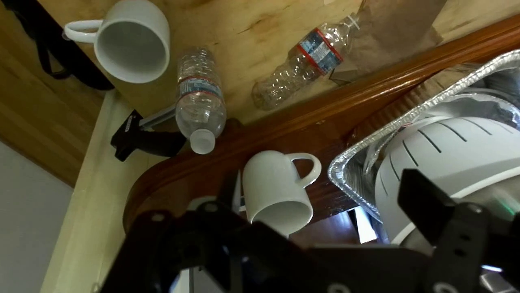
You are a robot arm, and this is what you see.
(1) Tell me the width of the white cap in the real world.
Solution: Looks like 2.8 centimeters.
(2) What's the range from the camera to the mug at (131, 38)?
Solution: Its depth is about 41.5 centimeters.
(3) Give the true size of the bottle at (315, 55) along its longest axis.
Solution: I make the bottle at (315, 55) about 21.5 centimeters.
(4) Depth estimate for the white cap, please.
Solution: It's about 33.7 centimeters away.
